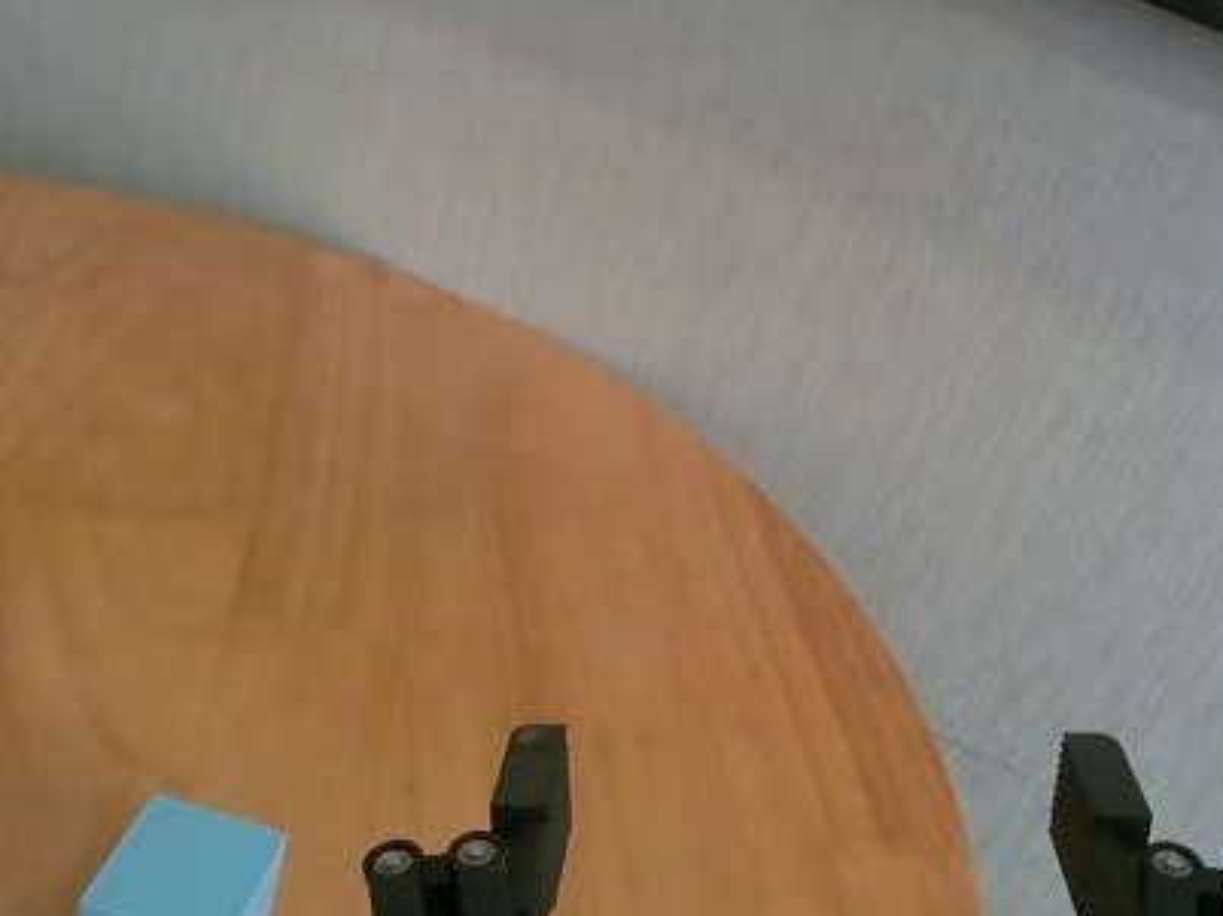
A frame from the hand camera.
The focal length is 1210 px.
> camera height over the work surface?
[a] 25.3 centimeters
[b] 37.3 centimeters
a
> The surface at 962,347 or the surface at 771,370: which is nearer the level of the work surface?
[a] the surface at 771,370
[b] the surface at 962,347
a
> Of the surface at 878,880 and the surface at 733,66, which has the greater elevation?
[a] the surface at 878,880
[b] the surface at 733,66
b
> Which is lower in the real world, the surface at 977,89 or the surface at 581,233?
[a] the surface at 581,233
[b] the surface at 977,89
a
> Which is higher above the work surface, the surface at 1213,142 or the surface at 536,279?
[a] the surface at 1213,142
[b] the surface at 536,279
a
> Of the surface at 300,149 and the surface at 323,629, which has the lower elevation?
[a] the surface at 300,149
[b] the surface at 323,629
b
